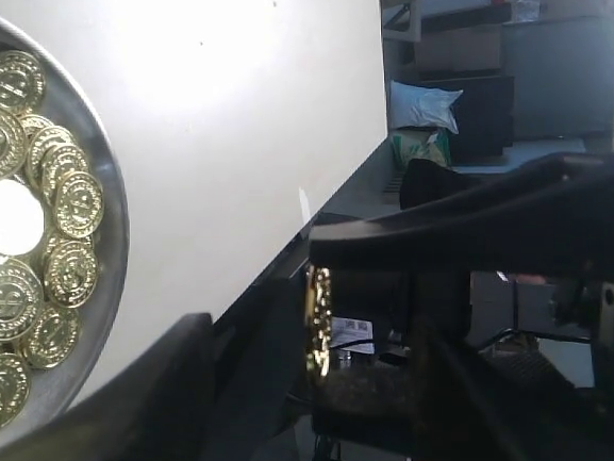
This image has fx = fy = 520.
The nearer to the camera, of the spot at pixel (430, 87) and the spot at pixel (498, 391), is the spot at pixel (498, 391).
Relative to the camera, the spot at pixel (294, 4) sits at a depth of 52.3 centimeters.
The spot at pixel (521, 449) lies at roughly 6.9 centimeters from the camera.
Between the spot at pixel (537, 433) and the spot at pixel (332, 132), the distance is 58.6 centimeters.
The real-world distance between the spot at pixel (521, 449) and the spot at pixel (410, 135) is approximately 387.7 centimeters.
Checking the spot at pixel (537, 433) against the spot at pixel (332, 132), the farther from the camera turns out to be the spot at pixel (332, 132).
The camera is separated from the spot at pixel (410, 135) by 380.8 centimeters.
